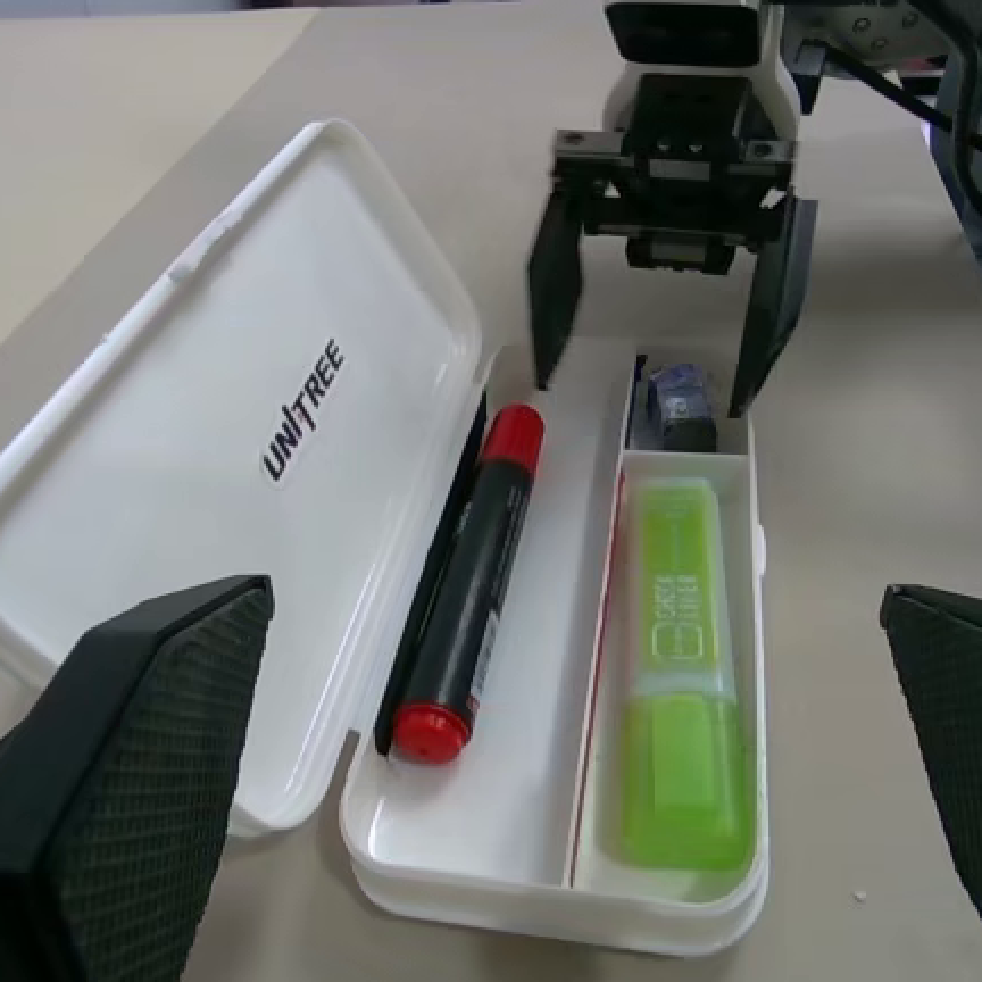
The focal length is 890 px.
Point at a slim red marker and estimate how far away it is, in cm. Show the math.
Position in the image: (469, 583)
Edge pixels: (444, 575), (506, 596)
Apparent span = √((506 - 444)² + (596 - 575)²) = 65 px
True span ≈ 1.7 cm
Distance from the camera = focal length × true span / apparent span = 890 × 1.7 / 65 = 23.3 cm
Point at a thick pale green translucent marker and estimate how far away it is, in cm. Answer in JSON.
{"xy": [678, 685], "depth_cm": 20.7}
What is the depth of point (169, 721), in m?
0.074
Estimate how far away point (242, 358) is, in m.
0.193
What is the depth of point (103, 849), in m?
0.062
